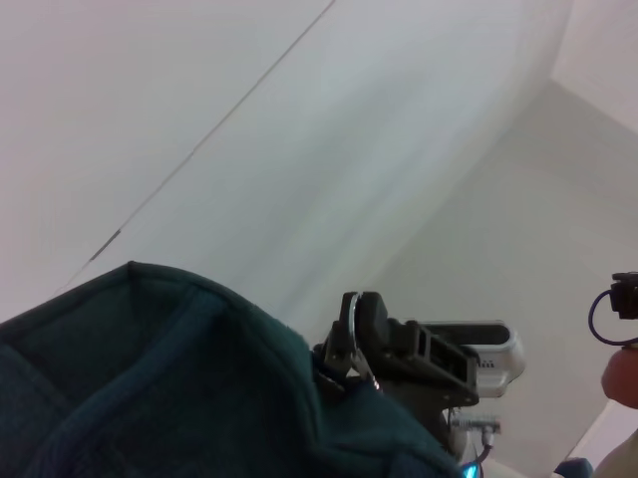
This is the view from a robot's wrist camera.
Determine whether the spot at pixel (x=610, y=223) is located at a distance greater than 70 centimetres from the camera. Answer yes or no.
yes
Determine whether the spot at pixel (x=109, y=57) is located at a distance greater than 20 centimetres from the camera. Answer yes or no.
yes
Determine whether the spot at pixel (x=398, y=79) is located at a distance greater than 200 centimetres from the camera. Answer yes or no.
no
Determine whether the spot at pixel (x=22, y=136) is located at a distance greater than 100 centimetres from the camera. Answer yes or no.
no
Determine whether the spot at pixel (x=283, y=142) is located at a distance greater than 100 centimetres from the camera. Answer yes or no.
no
